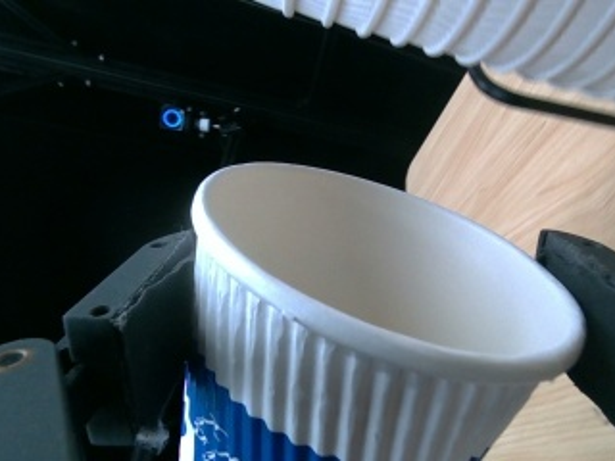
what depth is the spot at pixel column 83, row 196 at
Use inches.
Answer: 57 inches
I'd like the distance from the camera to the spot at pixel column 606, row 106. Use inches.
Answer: 10 inches
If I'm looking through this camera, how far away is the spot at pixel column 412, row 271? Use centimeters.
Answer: 10 centimeters
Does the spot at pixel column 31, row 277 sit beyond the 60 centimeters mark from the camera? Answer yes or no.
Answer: Yes
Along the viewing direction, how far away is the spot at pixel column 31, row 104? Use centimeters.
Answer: 134 centimeters
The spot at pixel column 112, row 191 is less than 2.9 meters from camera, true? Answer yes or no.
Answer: Yes
